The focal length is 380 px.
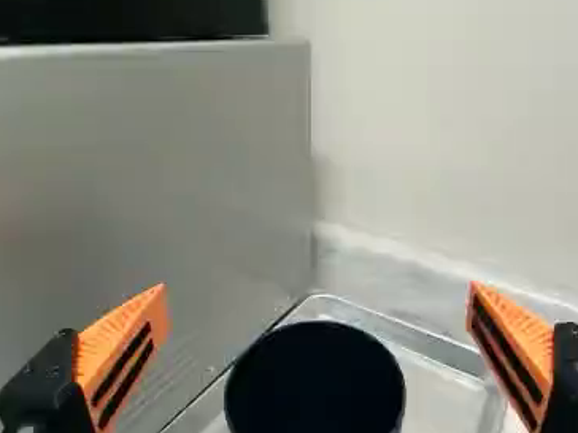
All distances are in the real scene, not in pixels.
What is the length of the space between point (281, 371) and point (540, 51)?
1.085ft

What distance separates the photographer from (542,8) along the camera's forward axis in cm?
29.5

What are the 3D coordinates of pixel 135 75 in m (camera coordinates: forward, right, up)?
(0.228, -0.090, 0.084)

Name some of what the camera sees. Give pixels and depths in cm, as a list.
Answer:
- shallow metal tray [435, 432]: 33.9 cm

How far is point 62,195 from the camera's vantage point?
213 mm

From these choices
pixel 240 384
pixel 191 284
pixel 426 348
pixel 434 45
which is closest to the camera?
pixel 240 384

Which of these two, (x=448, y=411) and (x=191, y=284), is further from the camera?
(x=448, y=411)

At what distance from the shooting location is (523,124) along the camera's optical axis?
334 mm

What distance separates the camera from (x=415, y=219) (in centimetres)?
43.3

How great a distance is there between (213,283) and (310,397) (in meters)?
0.131

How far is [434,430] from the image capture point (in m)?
0.340

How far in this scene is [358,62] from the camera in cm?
40.6

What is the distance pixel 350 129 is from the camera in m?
0.440

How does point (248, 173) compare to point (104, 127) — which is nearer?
point (104, 127)

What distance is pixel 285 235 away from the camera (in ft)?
1.310

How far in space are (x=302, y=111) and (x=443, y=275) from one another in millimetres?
235

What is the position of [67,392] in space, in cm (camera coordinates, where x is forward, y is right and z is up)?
(11.4, -6.3, -5.0)

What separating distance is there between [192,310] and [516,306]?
0.244 meters
